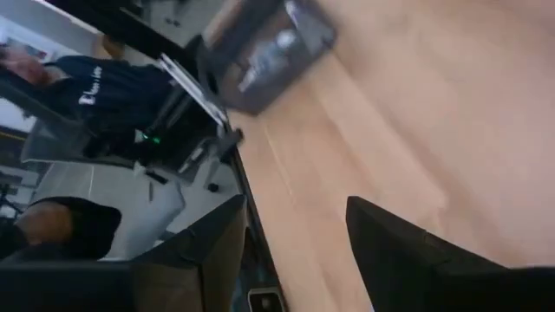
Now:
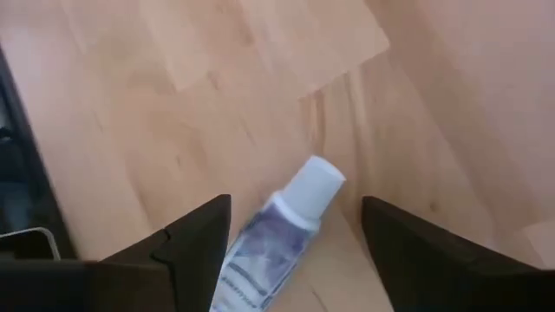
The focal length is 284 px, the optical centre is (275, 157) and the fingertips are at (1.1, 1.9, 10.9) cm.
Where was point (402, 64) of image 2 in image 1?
[456, 213]
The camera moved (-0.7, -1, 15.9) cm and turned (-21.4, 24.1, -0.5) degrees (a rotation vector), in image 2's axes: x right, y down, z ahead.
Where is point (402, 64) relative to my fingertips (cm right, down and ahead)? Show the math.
Same point in image 1: (456, 213)
Lens distortion: small
Without the rotation = (456, 213) rotated by (21.4, -24.1, 0.5) degrees = (316, 105)
Disparity in x = 316 − 402 = -86 px
Pixels from centre = 316 − 275 = 41 px
Depth = (focal length × move right − pixels from centre × move ahead) / disparity = (284 × (-0.7) − 41 × 15.9) / (-86) = (-198.8 − 651.9) / (-86) = -850.7 / (-86) = 9.9 cm
Right of the camera = (x − centre x) × depth / focal length = (402 − 275) × 9.9 / 284 = 4.4 cm
Down from the camera = (y − centre y) × depth / focal length = (64 − 157) × 9.9 / 284 = -3.2 cm
From the fingertips = (right, down, depth) − fingertips = (4.4, -3.2, 9.9) − (1.1, 1.9, 10.9) = (3.3, -5.1, -1.0) cm
Would the fingertips close on that exact spot? no
